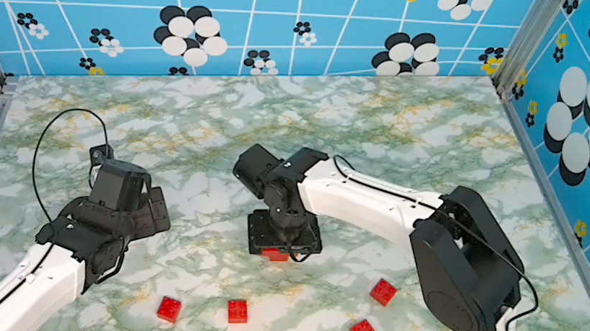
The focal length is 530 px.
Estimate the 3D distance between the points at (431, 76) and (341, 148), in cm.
32.5
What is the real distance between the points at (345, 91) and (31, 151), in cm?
69.9
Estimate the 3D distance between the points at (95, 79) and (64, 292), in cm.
74.7
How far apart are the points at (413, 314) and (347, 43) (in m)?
0.592
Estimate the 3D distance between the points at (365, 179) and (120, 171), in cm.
29.8
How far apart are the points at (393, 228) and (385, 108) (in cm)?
64.9
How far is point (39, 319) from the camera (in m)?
0.531
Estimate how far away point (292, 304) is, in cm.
89.8
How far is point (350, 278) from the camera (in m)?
0.925
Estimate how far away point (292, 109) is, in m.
1.180
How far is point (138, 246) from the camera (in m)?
0.968
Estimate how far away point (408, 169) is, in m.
1.075
